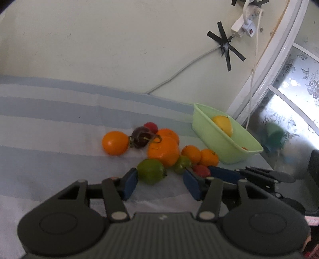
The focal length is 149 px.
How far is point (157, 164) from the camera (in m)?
0.159
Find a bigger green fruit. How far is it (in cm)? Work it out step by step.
Location: (151, 174)
Endpoints: (143, 160), (156, 182)
Apparent size = √((156 - 143)² + (182 - 160)²) = 26 px
True size ≈ 2.8 cm
Distance from the camera = focal length × true size / apparent size = 149 × 2.8 / 26 = 16.0 cm
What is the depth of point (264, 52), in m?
0.473
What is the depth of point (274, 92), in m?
0.504
